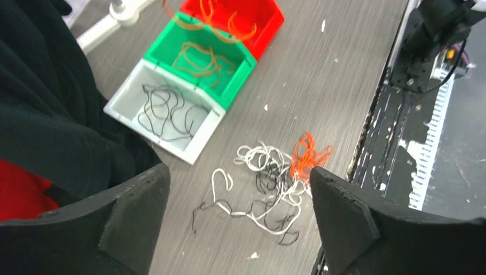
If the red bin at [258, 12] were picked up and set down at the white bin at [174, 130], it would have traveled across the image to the left.
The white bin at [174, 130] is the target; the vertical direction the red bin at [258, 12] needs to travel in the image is down.
